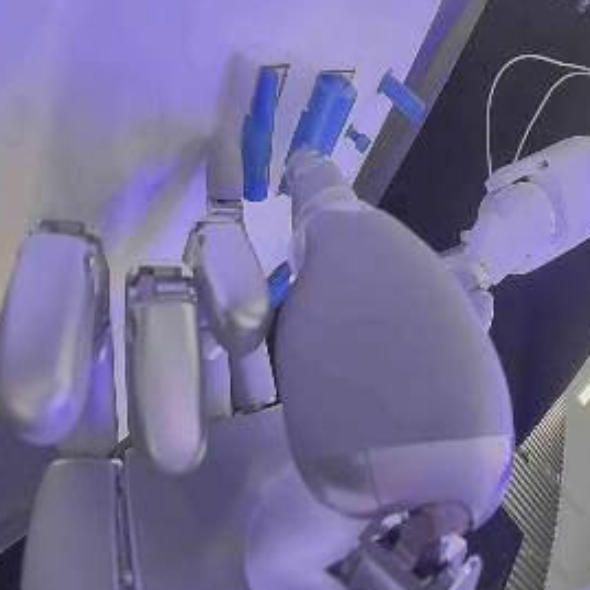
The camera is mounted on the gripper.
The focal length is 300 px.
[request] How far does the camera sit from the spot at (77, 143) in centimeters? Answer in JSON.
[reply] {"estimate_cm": 7.2}
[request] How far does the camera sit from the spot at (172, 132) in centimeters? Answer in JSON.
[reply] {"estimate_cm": 10.2}
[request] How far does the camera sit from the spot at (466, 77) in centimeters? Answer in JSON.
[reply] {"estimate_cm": 56.0}
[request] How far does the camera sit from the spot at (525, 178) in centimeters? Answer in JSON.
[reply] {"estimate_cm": 31.1}
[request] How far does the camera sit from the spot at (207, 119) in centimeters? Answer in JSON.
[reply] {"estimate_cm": 11.2}
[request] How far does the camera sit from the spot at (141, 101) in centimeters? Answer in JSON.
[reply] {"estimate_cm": 8.2}
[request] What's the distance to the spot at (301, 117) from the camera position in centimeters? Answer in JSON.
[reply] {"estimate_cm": 13.7}
